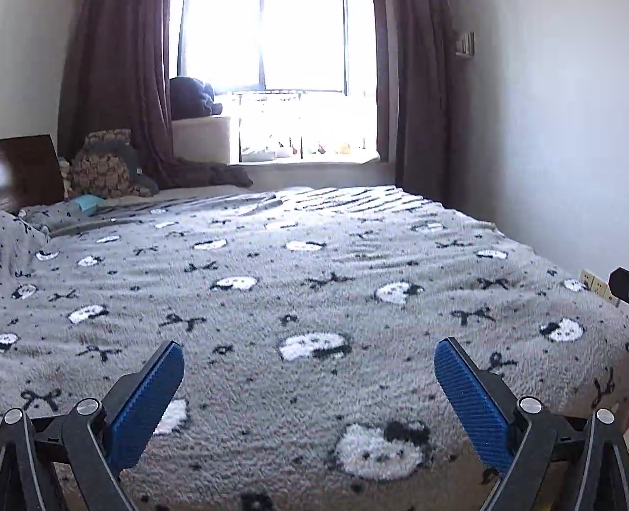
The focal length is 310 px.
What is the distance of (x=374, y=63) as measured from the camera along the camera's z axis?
1.746m

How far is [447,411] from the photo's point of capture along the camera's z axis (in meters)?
0.285

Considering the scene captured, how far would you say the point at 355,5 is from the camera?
186.5cm

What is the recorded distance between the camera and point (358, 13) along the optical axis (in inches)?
72.82

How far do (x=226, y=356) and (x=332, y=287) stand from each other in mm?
253

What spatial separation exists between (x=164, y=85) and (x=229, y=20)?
115.9cm

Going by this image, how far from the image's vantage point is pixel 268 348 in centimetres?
40.9

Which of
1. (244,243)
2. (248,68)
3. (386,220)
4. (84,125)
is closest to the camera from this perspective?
(244,243)

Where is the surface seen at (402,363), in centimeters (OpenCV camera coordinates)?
(11.6, 14.1, 37.5)

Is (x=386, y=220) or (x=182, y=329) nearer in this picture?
(x=182, y=329)

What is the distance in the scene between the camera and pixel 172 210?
1.200m

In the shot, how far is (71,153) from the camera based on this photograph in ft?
4.541

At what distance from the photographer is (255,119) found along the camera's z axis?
198.8 centimetres

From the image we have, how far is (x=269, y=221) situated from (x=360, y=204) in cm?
43.5

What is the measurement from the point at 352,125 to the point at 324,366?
2.374 meters

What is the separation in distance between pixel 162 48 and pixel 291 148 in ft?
3.908

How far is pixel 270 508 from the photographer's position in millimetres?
204

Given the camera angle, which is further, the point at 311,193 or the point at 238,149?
the point at 238,149

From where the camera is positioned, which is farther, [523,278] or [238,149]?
[238,149]

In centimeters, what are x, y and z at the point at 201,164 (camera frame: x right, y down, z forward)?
(-67.2, -54.1, 169.1)

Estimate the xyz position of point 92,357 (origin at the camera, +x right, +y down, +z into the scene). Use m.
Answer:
(-0.332, 0.154, 0.356)

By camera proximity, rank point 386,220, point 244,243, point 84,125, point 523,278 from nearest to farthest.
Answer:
1. point 523,278
2. point 244,243
3. point 386,220
4. point 84,125

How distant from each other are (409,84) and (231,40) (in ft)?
5.021
